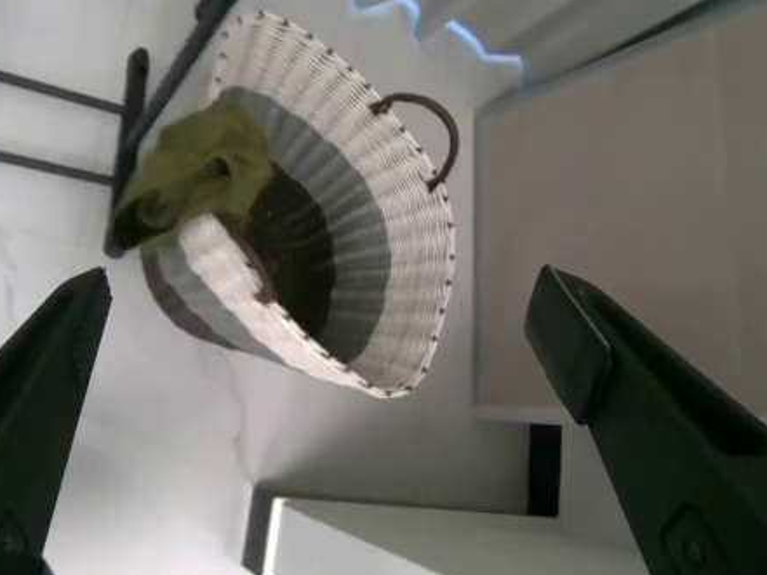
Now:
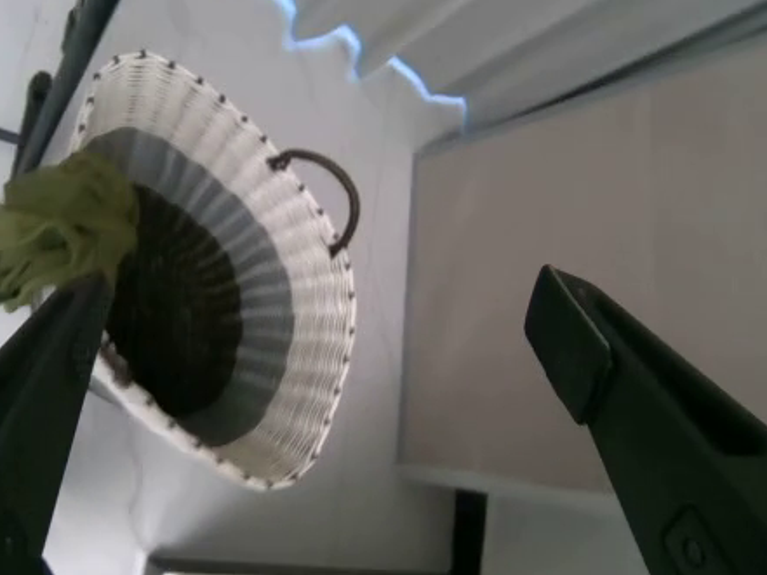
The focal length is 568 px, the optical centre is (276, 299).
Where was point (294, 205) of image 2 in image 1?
[393, 146]
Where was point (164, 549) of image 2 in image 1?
[267, 481]
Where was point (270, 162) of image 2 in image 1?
[372, 107]
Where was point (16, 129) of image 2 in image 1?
[120, 101]
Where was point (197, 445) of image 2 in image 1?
[328, 357]
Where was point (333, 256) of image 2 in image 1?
[431, 191]
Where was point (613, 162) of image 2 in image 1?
[679, 101]
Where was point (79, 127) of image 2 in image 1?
[215, 79]
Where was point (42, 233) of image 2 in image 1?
[204, 165]
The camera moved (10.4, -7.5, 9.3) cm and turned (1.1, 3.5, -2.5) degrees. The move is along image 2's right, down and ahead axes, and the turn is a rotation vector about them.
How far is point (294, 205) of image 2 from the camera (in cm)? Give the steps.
Match in image 1: (393, 146)
Lens distortion: small
Without the rotation = (393, 146) rotated by (-1.1, -3.5, 2.5) degrees = (363, 164)
Parallax in x = 363 - 294 = 69 px
Pixels from centre = 363 - 276 = 87 px
Depth = (focal length * move right - pixels from centre * move ahead) / parallax = (568 * 10.4 - 87 * 9.3) / 69 = (5907.2 - 809.1) / 69 = 5098.1 / 69 = 73.9 cm
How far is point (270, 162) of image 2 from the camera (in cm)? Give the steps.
Match in image 1: (372, 107)
Lens distortion: small
Without the rotation = (372, 107) rotated by (-1.1, -3.5, 2.5) degrees = (344, 124)
Parallax in x = 344 - 270 = 74 px
Pixels from centre = 344 - 276 = 68 px
Depth = (focal length * move right - pixels from centre * move ahead) / parallax = (568 * 10.4 - 68 * 9.3) / 74 = (5907.2 - 632.4) / 74 = 5274.8 / 74 = 71.3 cm
